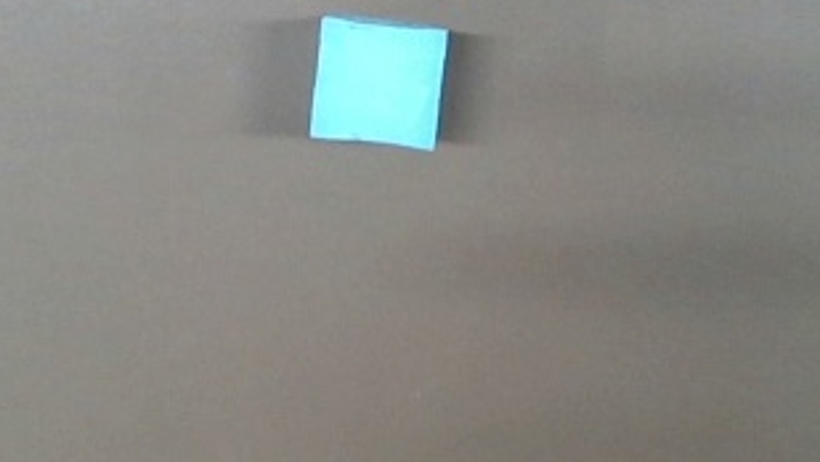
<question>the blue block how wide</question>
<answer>About 6.0 centimetres</answer>
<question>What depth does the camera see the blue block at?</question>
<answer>About 49.6 centimetres</answer>
